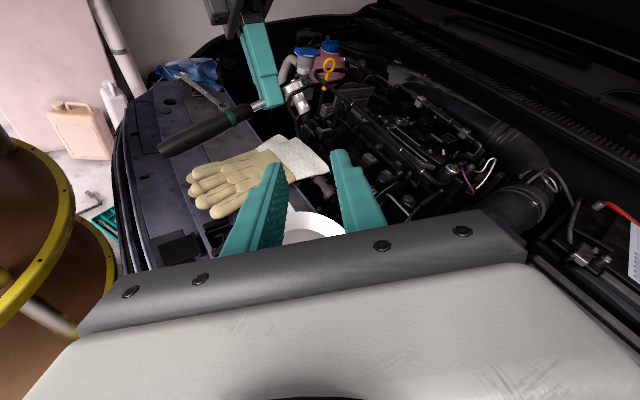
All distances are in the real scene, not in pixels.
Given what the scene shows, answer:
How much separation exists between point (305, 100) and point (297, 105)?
0.044ft

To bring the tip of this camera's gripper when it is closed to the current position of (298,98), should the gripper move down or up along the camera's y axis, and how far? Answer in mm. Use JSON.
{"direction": "up", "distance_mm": 124}

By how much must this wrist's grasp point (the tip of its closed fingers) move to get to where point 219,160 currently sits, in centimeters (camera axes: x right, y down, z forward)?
(-18.7, -5.7, 32.2)

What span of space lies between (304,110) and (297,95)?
2.2 cm

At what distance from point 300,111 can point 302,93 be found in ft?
0.08

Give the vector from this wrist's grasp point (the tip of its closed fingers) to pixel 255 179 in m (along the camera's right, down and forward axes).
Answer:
(-0.105, -0.016, 0.273)

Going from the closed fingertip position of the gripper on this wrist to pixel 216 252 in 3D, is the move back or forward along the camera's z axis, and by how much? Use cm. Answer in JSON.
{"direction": "forward", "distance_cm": 19.6}

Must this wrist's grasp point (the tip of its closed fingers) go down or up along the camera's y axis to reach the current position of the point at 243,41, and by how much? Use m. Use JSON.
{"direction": "up", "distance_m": 0.189}

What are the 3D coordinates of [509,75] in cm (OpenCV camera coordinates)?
(62.7, -41.2, 86.6)

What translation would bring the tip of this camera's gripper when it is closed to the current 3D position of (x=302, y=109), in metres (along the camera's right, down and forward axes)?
(-0.018, -0.110, 0.191)

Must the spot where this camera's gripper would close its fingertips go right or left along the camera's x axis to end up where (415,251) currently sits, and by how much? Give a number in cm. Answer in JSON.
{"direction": "right", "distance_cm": 3.1}

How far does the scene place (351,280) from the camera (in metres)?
0.06

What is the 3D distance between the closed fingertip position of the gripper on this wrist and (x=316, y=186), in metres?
0.48

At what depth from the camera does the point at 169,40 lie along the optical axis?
1.56 metres

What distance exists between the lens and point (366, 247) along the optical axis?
0.07m

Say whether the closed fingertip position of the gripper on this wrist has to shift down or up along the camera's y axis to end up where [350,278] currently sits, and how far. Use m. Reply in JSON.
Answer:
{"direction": "down", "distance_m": 0.038}

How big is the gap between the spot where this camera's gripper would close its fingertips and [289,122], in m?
0.73

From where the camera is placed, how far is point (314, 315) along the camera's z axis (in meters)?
0.05

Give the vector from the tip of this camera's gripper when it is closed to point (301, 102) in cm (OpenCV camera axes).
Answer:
(-1.9, -11.9, 18.7)

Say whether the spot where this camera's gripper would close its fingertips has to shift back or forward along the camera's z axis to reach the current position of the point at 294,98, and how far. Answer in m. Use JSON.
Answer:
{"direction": "forward", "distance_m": 0.187}
